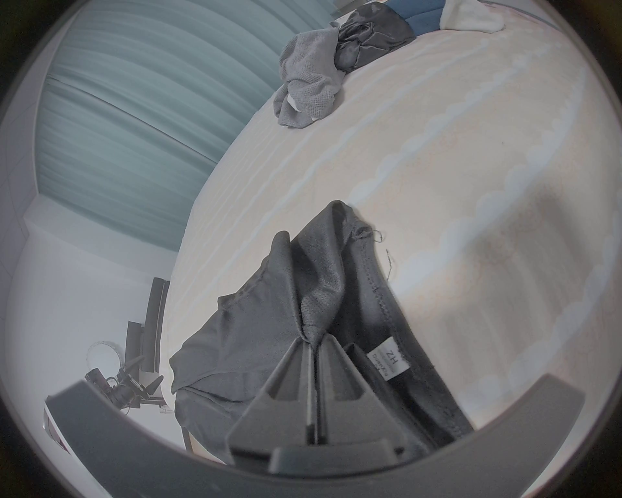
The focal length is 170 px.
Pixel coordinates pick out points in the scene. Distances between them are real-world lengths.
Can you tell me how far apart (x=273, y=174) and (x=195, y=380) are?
0.37 meters

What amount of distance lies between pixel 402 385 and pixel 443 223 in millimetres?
92

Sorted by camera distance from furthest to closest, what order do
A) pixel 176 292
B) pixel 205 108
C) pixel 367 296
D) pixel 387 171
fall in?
pixel 205 108 > pixel 176 292 > pixel 387 171 > pixel 367 296

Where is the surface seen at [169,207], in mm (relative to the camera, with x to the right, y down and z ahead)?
(-1538, -462, 1474)

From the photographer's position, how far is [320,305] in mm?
99

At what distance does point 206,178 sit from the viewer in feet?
4.47

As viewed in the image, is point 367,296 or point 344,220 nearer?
point 367,296

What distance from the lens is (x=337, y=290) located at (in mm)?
100

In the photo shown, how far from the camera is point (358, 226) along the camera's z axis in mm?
111

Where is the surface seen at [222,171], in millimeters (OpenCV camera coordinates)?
(-409, -360, 687)

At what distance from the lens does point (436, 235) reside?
0.08 m

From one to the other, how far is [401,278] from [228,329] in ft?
0.63

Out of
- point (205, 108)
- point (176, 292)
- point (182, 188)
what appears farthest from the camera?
point (182, 188)

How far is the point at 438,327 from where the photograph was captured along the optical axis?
0.07 metres

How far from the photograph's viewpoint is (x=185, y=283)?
0.47 m

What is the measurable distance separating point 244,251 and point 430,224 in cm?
21.7

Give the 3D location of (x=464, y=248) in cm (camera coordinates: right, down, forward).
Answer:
(8.2, 0.0, 7.0)

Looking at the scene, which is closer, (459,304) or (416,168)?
(459,304)

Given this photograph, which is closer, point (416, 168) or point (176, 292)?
point (416, 168)

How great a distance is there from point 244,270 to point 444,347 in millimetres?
213

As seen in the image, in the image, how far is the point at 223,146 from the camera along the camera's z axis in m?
1.18

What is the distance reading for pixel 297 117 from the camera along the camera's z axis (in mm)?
240

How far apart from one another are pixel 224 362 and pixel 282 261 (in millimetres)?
162
